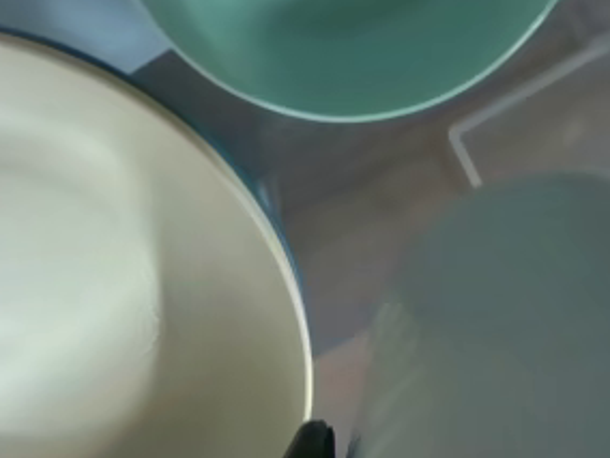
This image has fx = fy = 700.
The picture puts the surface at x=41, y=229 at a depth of 23.2 centimeters.
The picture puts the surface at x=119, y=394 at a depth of 25.5 centimeters.
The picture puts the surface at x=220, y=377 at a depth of 24.2 centimeters.
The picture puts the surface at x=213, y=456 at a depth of 23.7 centimeters.
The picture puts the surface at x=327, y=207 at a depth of 26.3 centimeters.
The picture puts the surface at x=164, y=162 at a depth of 20.8 centimeters.
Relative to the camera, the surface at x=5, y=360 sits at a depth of 24.7 centimeters.
